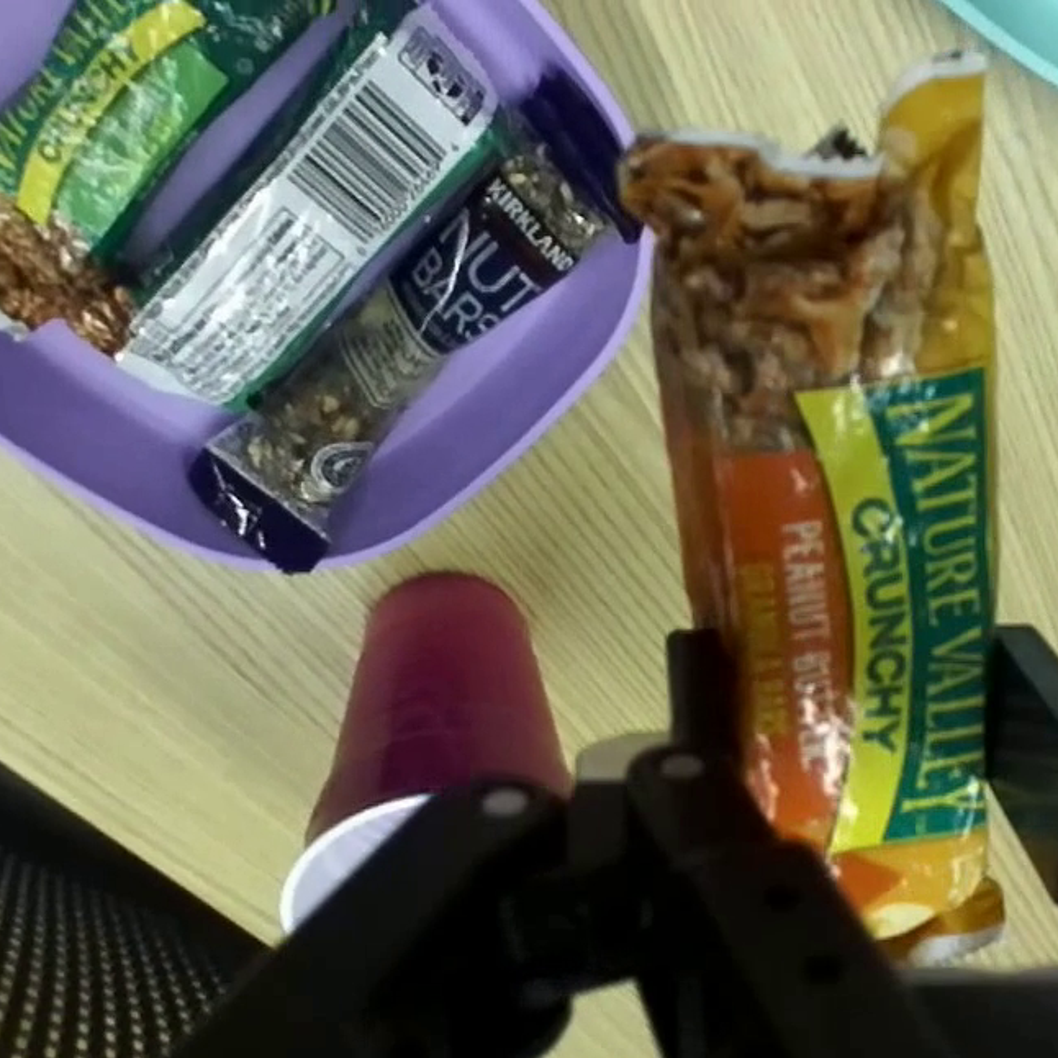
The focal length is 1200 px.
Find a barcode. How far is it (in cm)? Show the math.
Location: (369, 166)
Edge pixels: (325, 208), (415, 119)
Span in pixels = √((415 - 325)² + (208 - 119)²) = 127 px
True span ≈ 3.1 cm
Depth = focal length · true span / span in pixels = 1200 · 3.1 / 127 = 29.3 cm
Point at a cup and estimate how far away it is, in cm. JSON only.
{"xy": [449, 718], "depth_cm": 34.4}
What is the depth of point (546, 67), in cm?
30.7
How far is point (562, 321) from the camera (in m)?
0.349
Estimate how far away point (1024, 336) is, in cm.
38.5
